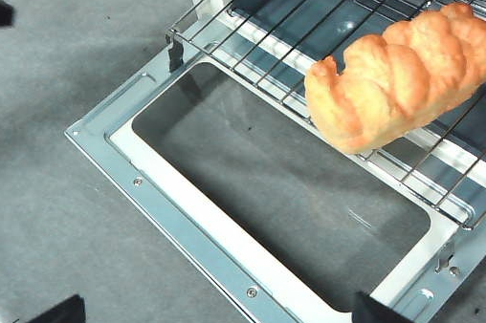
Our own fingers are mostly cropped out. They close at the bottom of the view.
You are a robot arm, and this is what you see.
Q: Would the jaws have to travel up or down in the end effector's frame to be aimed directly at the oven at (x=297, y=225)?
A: down
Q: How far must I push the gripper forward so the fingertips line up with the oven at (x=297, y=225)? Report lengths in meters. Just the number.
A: 0.198
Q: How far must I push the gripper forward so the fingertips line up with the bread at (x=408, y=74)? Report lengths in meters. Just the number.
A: 0.124
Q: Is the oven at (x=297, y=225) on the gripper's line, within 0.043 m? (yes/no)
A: No
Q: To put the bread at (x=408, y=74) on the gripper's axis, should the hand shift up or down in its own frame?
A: up
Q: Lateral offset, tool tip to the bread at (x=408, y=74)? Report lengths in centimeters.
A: 9.6 to the right
